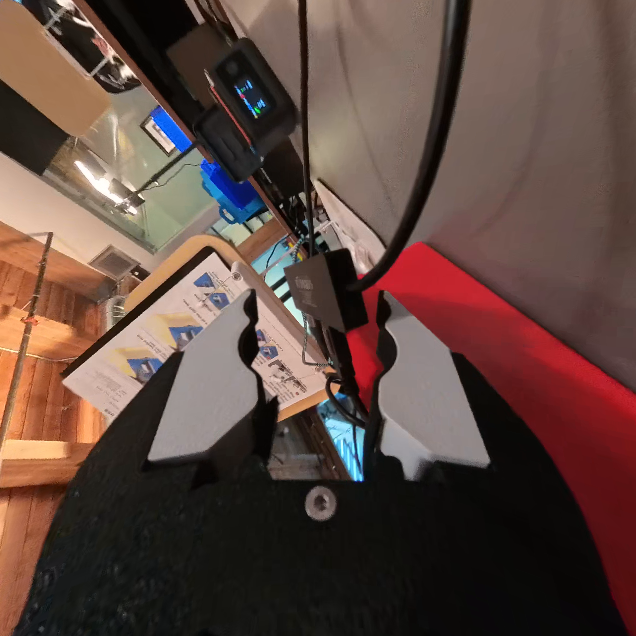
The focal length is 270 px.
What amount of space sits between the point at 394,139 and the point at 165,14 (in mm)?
1702

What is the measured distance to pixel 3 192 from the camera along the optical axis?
2670mm

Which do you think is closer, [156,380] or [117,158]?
[156,380]

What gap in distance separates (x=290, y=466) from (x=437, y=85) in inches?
221.96

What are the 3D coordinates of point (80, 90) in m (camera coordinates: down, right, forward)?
(-0.902, -0.944, 1.060)

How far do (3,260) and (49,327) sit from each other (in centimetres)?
130.4

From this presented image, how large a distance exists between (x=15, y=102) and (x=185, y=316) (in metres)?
1.311

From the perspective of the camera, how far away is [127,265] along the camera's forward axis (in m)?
3.646

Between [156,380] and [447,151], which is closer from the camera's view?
[156,380]

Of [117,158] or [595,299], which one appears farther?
[117,158]

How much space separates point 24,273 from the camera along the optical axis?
10.112 ft

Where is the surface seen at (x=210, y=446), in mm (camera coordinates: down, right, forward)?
(30, -25, 62)

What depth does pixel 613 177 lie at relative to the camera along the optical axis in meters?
0.073

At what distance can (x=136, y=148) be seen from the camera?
295.6cm

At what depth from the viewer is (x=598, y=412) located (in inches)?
4.57

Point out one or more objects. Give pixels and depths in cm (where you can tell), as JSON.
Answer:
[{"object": "thick black cable", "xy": [443, 137]}, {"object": "thin cord", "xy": [304, 137]}, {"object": "hub", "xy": [323, 292], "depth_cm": 11.5}, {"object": "red mat", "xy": [482, 344], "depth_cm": 14.7}]

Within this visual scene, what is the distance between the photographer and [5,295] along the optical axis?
2738mm

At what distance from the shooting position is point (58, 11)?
3.826ft
